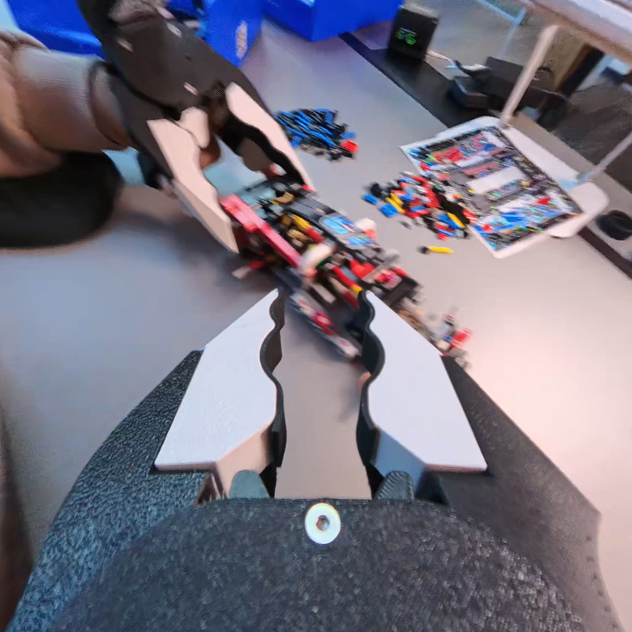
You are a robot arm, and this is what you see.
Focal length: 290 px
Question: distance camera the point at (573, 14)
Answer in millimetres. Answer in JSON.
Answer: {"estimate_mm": 274}

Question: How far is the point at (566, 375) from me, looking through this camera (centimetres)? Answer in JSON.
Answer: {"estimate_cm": 26.4}

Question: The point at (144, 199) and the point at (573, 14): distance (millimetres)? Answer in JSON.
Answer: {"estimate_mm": 450}

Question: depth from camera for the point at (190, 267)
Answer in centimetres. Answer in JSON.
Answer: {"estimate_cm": 26.8}

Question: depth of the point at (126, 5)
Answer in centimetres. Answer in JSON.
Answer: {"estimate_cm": 18.5}

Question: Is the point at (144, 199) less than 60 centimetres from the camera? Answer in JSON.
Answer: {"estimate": true}

